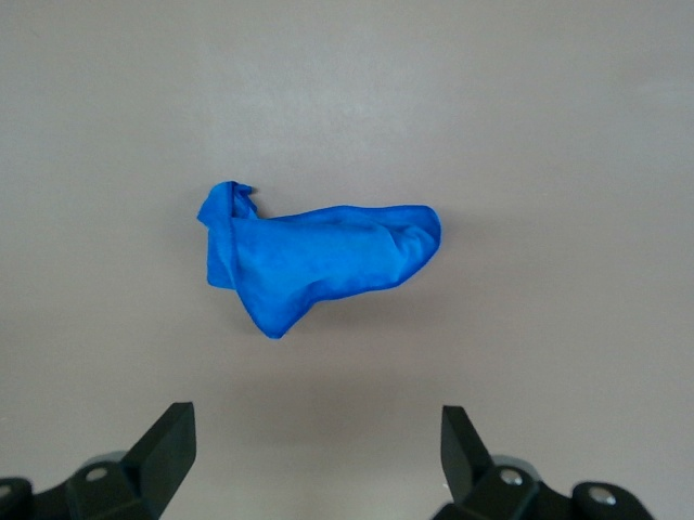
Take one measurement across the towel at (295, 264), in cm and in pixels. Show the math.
Actual span ~ 21.7 cm
Edges: (207, 253), (406, 279)
Span in pixels = sqrt((406 - 207)**2 + (279 - 253)**2) = 201 px
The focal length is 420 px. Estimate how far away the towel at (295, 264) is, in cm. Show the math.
Depth = focal length * actual span / span in pixels = 420 * 21.7 / 201 = 45.3 cm
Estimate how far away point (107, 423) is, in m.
0.51
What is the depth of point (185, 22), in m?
0.41
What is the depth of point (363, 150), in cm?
44.7
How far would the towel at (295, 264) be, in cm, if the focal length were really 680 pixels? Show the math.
Depth = focal length * actual span / span in pixels = 680 * 21.7 / 201 = 73.4 cm
